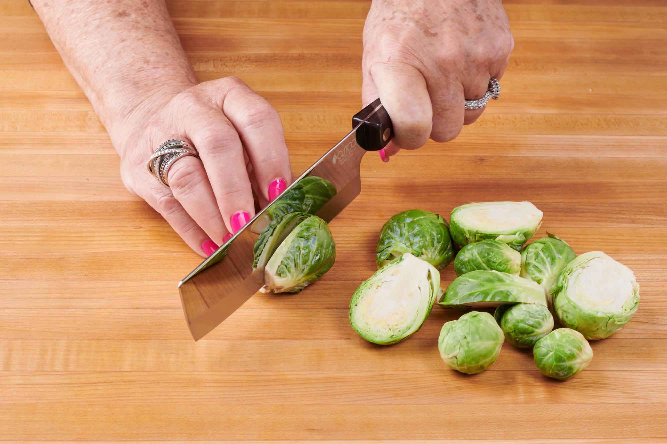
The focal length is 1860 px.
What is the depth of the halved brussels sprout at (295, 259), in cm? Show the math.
Edges: (325, 221), (265, 287)
Physical size ≈ 4.6 cm
Size in the image = √((325 - 265)² + (287 - 221)²) = 89 px
Depth = focal length · physical size / size in the image = 1860 · 4.6 / 89 = 96.1 cm
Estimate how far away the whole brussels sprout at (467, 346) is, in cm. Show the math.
Edges: (438, 340), (504, 340)
Physical size ≈ 3.3 cm
Size in the image = 504 - 438 = 66 px
Depth = focal length · physical size / size in the image = 1860 · 3.3 / 66 = 93.0 cm
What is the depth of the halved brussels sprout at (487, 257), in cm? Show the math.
Edges: (454, 258), (520, 257)
Physical size ≈ 3.3 cm
Size in the image = √((520 - 454)² + (258 - 257)²) = 66 px
Depth = focal length · physical size / size in the image = 1860 · 3.3 / 66 = 93.0 cm
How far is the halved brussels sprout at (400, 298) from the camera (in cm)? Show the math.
Edges: (424, 260), (367, 340)
Physical size ≈ 4.9 cm
Size in the image = √((424 - 367)² + (340 - 260)²) = 98 px
Depth = focal length · physical size / size in the image = 1860 · 4.9 / 98 = 93.0 cm
